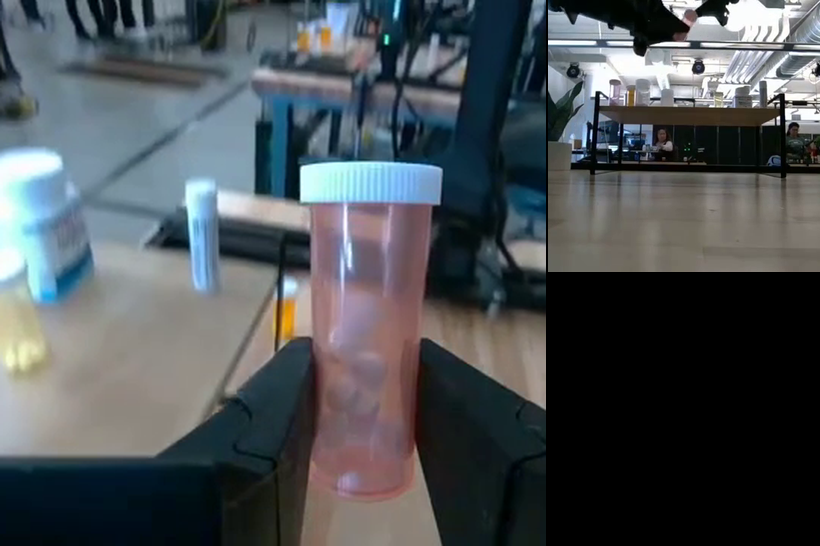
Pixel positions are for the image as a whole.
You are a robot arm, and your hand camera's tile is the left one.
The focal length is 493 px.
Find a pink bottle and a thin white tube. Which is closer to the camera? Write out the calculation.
Pink bottle: pixel (366, 334), depth ~ 9.2 cm
Thin white tube: pixel (202, 232), depth ~ 31.2 cm
Compare the depths: 9.2 < 31.2
Answer: pink bottle
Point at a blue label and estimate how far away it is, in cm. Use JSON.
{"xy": [69, 273], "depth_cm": 31.5}
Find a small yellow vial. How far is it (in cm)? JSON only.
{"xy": [0, 310], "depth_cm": 24.5}
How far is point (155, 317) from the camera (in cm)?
31.0
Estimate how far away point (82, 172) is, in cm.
287.6
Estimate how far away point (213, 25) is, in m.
5.211
